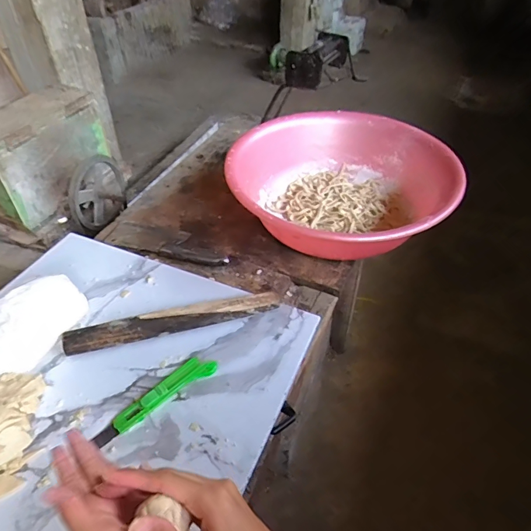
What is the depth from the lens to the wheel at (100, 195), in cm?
109.7
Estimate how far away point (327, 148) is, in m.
0.707
